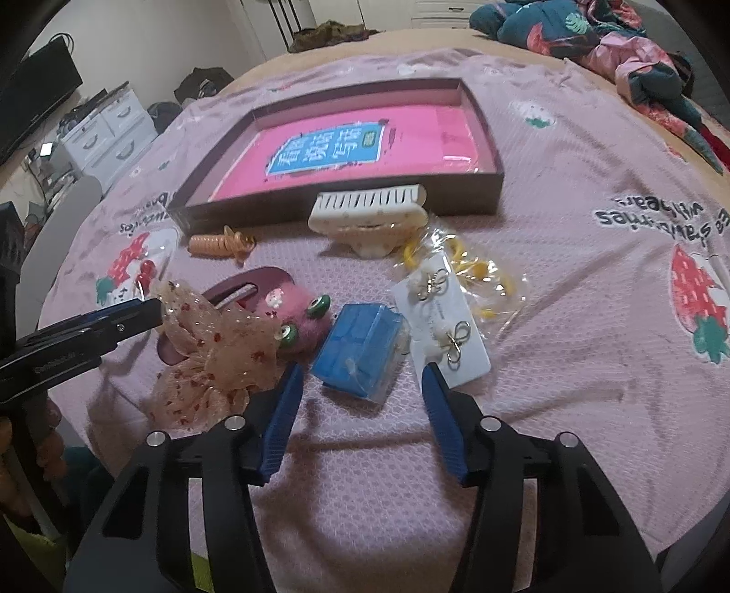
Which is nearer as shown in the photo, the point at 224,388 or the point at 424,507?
the point at 424,507

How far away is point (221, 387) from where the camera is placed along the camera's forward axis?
121mm

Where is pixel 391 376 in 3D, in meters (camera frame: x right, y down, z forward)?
(0.014, 0.037, 0.134)

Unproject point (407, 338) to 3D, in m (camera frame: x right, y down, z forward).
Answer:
(0.023, 0.019, 0.140)

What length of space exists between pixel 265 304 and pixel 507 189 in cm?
19.2

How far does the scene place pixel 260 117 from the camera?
1.106 feet

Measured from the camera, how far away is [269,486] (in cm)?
11.2

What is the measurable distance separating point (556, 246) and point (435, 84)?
26.7cm

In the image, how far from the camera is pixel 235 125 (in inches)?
12.05

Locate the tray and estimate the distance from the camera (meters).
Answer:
[488,192], 0.164 meters

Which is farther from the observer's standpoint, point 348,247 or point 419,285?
point 348,247

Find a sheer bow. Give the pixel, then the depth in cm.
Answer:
[219,347], 12.1 cm

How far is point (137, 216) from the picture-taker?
0.32m

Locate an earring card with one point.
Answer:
(443, 319)

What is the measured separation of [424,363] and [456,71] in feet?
1.65

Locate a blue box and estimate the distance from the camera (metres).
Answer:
[361,351], 0.121 metres

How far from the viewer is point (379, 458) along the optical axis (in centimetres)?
11.4

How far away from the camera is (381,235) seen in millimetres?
177

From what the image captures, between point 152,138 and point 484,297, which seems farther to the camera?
point 152,138

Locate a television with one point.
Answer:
(32, 105)

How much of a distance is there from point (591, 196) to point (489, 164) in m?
0.10

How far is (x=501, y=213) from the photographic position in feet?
0.58
